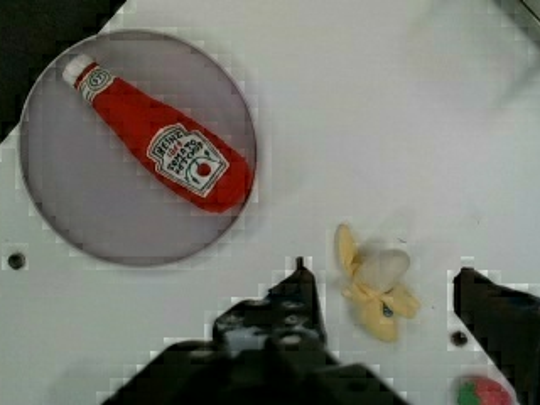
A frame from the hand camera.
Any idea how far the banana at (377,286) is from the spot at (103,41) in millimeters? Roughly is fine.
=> 395
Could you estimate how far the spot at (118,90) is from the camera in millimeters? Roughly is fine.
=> 542
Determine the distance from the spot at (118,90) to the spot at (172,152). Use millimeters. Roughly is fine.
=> 89
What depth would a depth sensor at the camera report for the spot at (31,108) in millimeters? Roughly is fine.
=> 558
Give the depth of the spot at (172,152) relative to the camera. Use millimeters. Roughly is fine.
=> 527
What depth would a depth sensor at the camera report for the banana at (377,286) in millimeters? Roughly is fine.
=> 551
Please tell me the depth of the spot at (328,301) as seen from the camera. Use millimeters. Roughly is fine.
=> 560
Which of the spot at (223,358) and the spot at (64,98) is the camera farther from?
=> spot at (64,98)
